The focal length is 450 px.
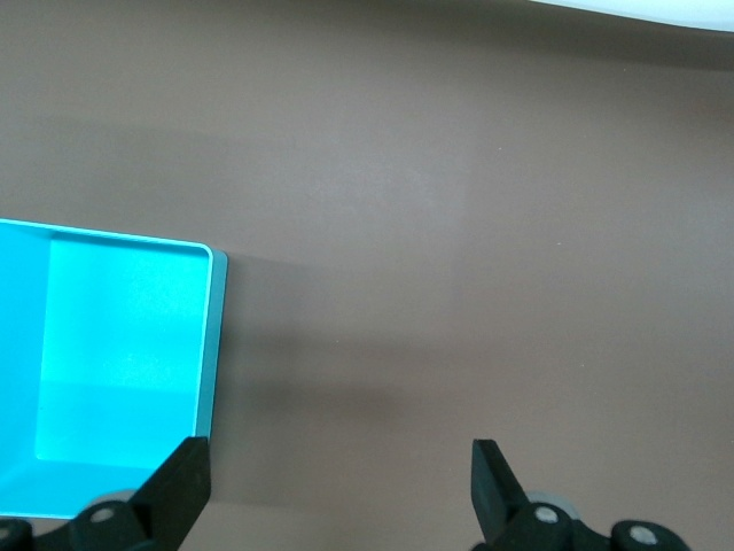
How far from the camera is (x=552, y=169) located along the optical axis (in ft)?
1.93

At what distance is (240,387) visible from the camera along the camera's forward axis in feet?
1.94

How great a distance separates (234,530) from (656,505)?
604 mm

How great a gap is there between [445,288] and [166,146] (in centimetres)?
40.2

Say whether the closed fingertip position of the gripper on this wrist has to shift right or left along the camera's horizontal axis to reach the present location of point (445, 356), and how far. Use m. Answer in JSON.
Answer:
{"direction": "right", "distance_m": 0.112}

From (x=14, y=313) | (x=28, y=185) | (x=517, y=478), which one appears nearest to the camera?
(x=14, y=313)

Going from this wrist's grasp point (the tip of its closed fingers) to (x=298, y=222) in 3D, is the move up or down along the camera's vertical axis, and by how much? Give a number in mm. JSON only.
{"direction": "up", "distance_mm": 138}

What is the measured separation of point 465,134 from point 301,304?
308mm

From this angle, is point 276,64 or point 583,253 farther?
point 583,253

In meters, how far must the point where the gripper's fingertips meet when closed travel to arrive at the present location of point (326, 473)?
0.49

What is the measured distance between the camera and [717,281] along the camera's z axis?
24.21 inches

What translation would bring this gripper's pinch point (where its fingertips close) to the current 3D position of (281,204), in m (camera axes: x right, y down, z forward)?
(-0.104, -0.159, 0.408)

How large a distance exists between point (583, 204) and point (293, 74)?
417 millimetres

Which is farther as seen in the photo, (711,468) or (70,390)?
(711,468)

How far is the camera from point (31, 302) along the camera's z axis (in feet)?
1.75

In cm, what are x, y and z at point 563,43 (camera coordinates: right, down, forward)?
(25.2, -30.9, 57.4)

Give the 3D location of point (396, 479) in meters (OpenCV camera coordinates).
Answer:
(0.036, 0.275, 0.614)

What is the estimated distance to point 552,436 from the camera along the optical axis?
0.62 metres

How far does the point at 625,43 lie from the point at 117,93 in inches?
25.82

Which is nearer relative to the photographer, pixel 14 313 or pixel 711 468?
pixel 14 313

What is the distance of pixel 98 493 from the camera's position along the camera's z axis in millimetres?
528

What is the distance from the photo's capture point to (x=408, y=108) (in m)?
0.57

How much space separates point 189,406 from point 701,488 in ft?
2.41

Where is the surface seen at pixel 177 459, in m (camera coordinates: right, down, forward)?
(-0.058, 0.053, 0.132)

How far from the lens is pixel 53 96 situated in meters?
0.55

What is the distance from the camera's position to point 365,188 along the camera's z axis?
577 millimetres

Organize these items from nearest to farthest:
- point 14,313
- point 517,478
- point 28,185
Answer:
point 14,313
point 28,185
point 517,478
